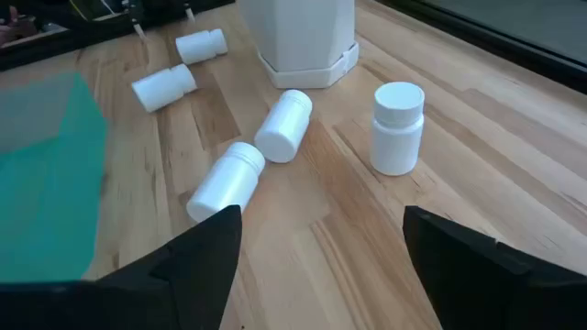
### In photo terms, if a rope tied to the bottle at (398, 115) is pulled leftwards, does the bottle at (398, 115) move toward the centre or away from the centre?
A) away from the centre B) toward the centre
B)

### If the robot's rightward approach in the camera view was meant to end in line with the bottle at (398, 115), which error did it make, overshot or stopped short?
A) stopped short B) overshot
A)

